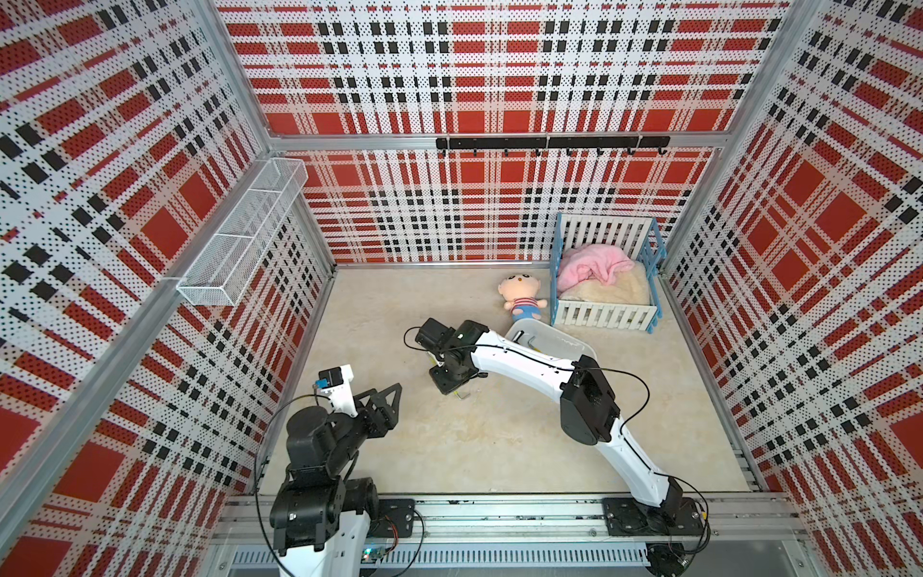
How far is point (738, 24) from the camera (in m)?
0.74
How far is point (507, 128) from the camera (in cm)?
91.0
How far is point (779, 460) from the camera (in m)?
0.80
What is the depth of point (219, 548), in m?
0.72
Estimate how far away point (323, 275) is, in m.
1.26
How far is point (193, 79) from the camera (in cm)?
69.9
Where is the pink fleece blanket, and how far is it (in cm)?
(579, 261), 101.9 cm
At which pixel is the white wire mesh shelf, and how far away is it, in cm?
(218, 276), 69.5 cm
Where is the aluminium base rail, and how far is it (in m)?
(420, 537), 0.722 m
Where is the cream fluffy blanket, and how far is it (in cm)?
(632, 287), 105.9 cm
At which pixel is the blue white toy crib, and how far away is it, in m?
(604, 269), 1.015 m
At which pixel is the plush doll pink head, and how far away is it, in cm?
(519, 291), 106.8 cm
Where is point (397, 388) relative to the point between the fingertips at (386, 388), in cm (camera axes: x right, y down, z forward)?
2.8, -0.6, -2.8
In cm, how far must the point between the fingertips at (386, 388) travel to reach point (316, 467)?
22.0
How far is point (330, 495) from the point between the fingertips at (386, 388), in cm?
23.6
